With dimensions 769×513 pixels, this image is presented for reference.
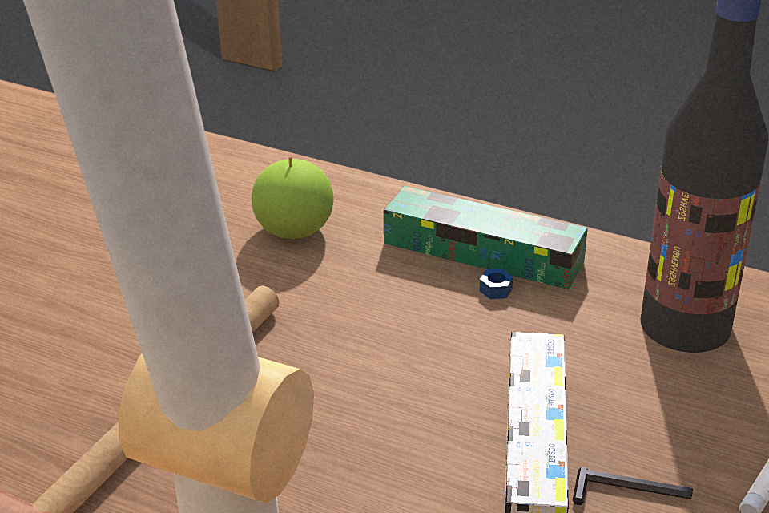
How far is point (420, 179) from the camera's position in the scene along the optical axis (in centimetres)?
302.8

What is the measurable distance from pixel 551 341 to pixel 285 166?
1.028ft

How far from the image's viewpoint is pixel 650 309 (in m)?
1.029

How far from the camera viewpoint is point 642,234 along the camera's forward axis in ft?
9.262

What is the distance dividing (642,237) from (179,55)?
2.390 meters

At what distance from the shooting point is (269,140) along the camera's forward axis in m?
3.188

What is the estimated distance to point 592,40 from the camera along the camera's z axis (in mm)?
3655

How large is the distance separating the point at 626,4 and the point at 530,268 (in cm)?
294.0

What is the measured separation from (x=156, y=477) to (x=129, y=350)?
15.3cm

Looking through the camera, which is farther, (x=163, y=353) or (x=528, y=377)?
(x=528, y=377)

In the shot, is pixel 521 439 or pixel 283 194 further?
pixel 283 194

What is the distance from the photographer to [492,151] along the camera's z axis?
313.5 cm

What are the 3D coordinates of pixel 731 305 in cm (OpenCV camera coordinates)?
(28.3, 4.0, 101.2)

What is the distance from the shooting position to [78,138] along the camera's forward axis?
1.733 feet

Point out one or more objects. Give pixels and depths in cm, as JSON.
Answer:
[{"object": "bottle", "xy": [707, 194], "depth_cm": 93.9}, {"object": "box", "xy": [485, 236], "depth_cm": 110.4}]

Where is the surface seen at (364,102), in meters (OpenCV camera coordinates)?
(-0.053, -0.416, 3.354)

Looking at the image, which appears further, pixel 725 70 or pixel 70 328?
pixel 70 328

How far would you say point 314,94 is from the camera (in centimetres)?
339.5
